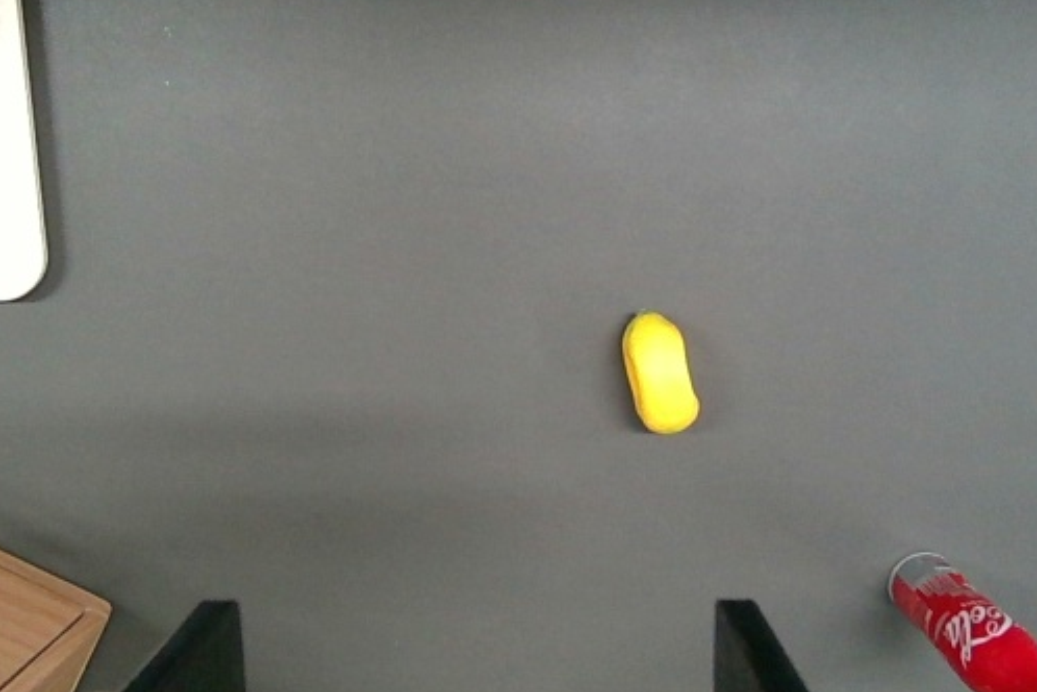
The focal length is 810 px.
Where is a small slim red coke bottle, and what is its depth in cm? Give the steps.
Location: (985, 643)
Opposite edges: (965, 684), (1021, 628)
Size in pixels = √((1021 − 965)² + (684 − 628)²) = 79 px
Actual size ≈ 5.0 cm
Distance from the camera = focal length × actual size / size in pixels = 810 × 5.0 / 79 = 51.3 cm
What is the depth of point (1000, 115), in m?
0.559
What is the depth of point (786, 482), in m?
0.605
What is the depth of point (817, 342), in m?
0.586
